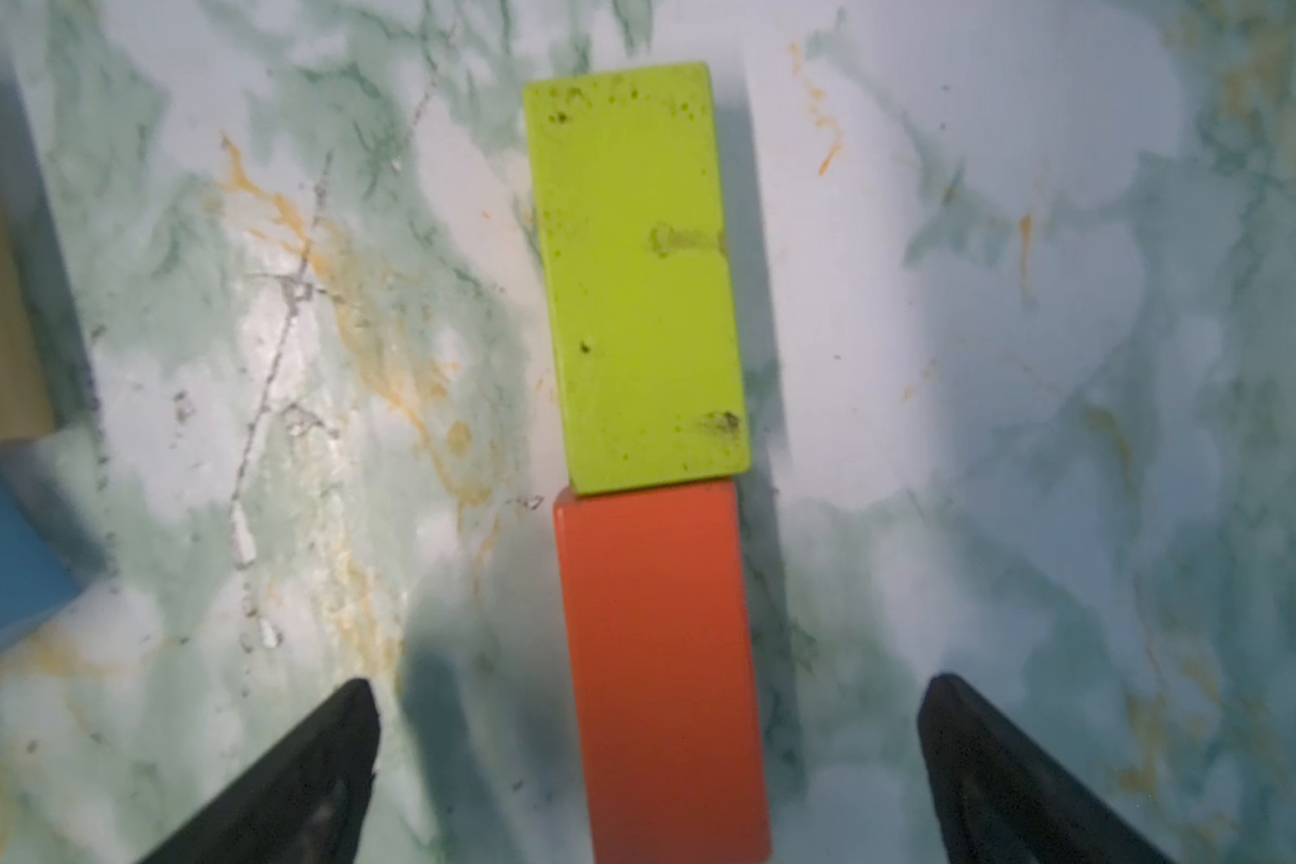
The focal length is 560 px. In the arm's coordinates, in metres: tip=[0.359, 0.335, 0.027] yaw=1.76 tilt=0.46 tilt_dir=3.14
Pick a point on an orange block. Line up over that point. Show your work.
Orange block: pixel (660, 680)
Where the gripper would land: (638, 709)
Offset right in the picture ≈ 0.003 m
Offset up in the picture ≈ 0.009 m
Picture right, in the arm's axes = (cos(yaw), sin(yaw)) = (cos(1.76), sin(1.76)) = (-0.188, 0.982)
Picture up, in the arm's axes = (-sin(yaw), cos(yaw)) = (-0.982, -0.188)
Move = offset right × picture right + offset up × picture up = 0.003 × (-0.188, 0.982) + 0.009 × (-0.982, -0.188) = (-0.009, 0.001) m
New position = tip + move = (0.359, 0.335) + (-0.009, 0.001) = (0.350, 0.336) m
Distance to move = √((-0.009)² + 0.001²) = 0.009 m
Lined up to begin with (within 0.02 m)? 0.009 < 0.02, so yes
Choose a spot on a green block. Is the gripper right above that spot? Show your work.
Green block: pixel (640, 273)
Where the gripper would land: (638, 709)
Offset right in the picture ≈ -0.001 m
Offset up in the picture ≈ 0.068 m
Picture right, in the arm's axes = (cos(yaw), sin(yaw)) = (cos(1.76), sin(1.76)) = (-0.188, 0.982)
Picture up, in the arm's axes = (-sin(yaw), cos(yaw)) = (-0.982, -0.188)
Move = offset right × picture right + offset up × picture up = -0.001 × (-0.188, 0.982) + 0.068 × (-0.982, -0.188) = (-0.067, -0.014) m
New position = tip + move = (0.359, 0.335) + (-0.067, -0.014) = (0.292, 0.321) m
Distance to move = √((-0.067)² + (-0.014)²) = 0.068 m
Lined up (within 0.02 m)? 0.068 ≥ 0.02, so no
